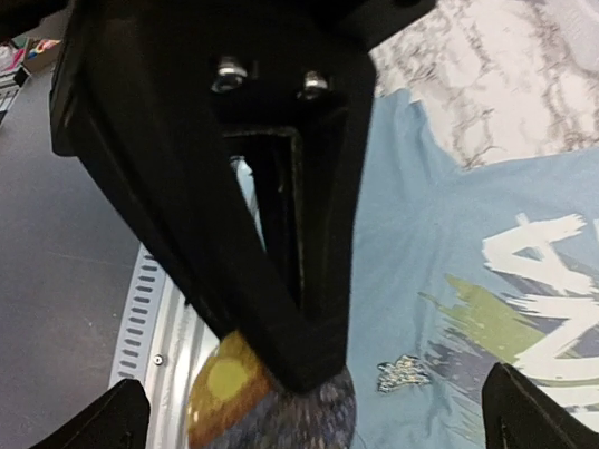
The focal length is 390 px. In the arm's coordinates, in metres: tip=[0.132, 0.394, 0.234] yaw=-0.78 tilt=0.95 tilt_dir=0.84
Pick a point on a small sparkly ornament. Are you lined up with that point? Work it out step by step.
Small sparkly ornament: pixel (252, 430)
Spot straight below the gripper: (308, 405)
Gap right in the picture ≈ -0.008 m
Gap up in the picture ≈ -0.005 m
Picture right, in the arm's axes = (cos(yaw), sin(yaw)) = (cos(-0.78), sin(-0.78)) = (0.711, -0.703)
Picture up, in the arm's axes = (-sin(yaw), cos(yaw)) = (0.703, 0.711)
Move = gap right * picture right + gap up * picture up = -0.008 * (0.711, -0.703) + (-0.005) * (0.703, 0.711) = (-0.009, 0.002) m
Goal = tip + move = (0.132, 0.394) + (-0.009, 0.002) = (0.123, 0.396) m
Length of the move = sqrt((-0.009)^2 + 0.002^2) = 0.009 m
Lined up (within 0.02 m)? 0.009 < 0.02, so yes
